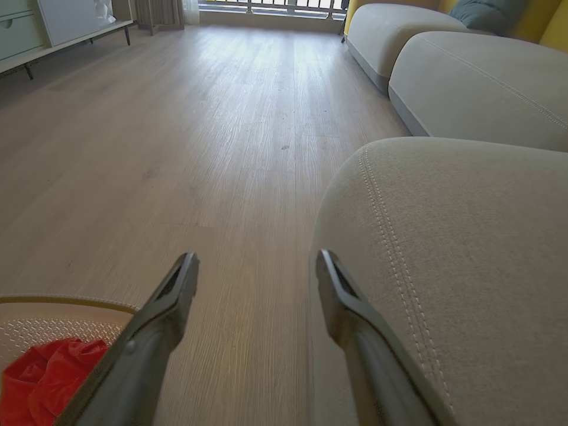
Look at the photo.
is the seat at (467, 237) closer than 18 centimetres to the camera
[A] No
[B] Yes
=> [A] No
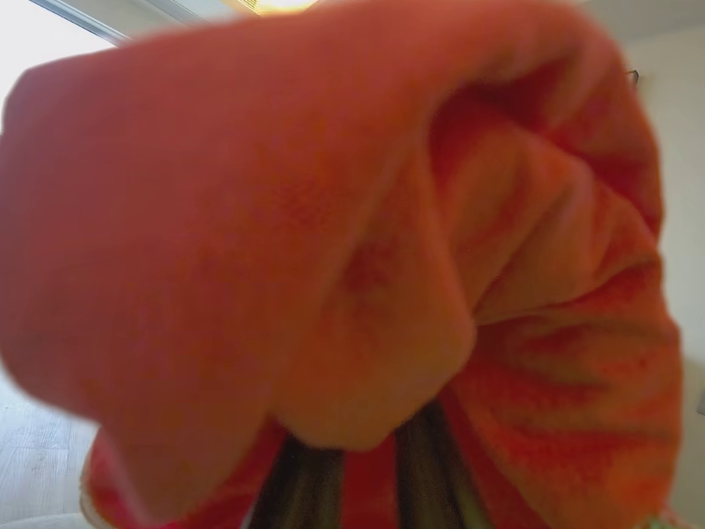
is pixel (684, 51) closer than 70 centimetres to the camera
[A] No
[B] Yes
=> [A] No
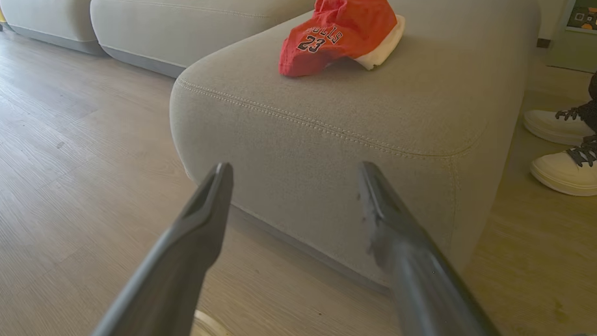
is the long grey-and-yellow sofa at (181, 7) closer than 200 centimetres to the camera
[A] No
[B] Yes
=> [B] Yes
